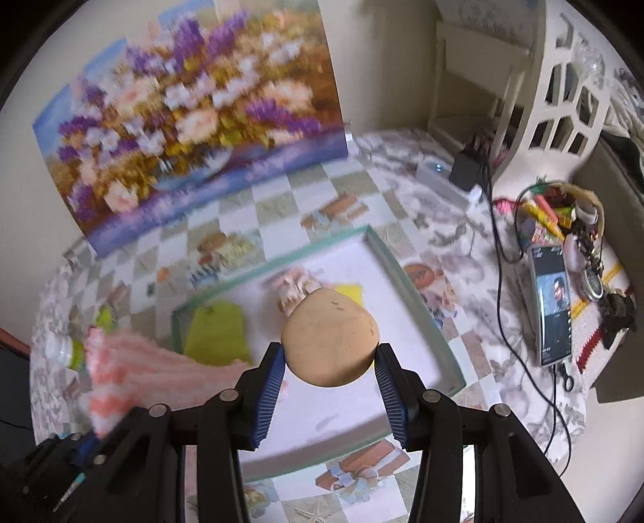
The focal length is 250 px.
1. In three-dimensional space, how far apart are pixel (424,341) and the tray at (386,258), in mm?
about 116 mm
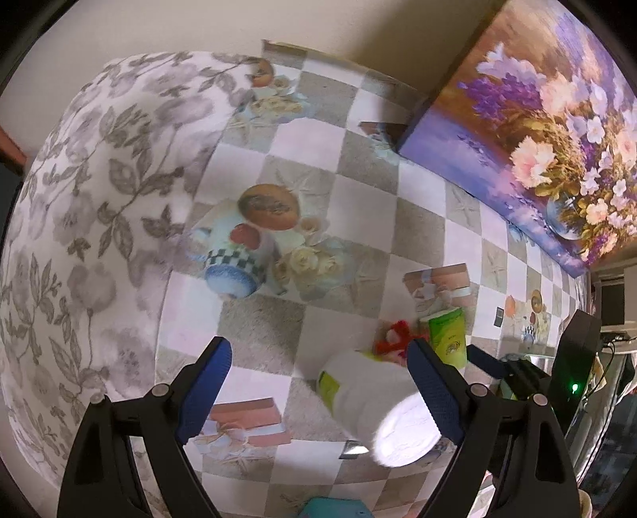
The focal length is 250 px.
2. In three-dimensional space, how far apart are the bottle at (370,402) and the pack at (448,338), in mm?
about 133 mm
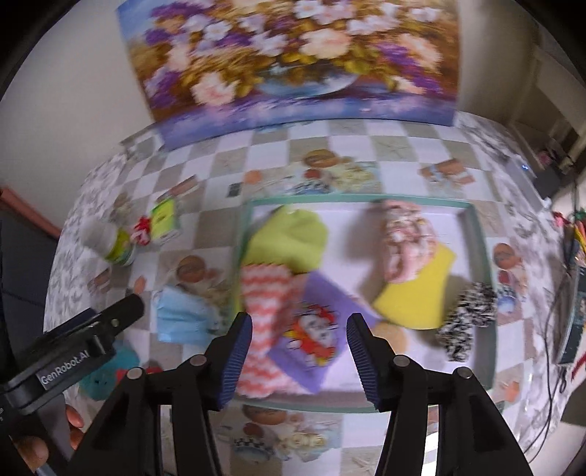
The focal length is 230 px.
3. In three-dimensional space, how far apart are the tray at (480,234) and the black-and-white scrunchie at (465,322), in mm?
about 119 mm
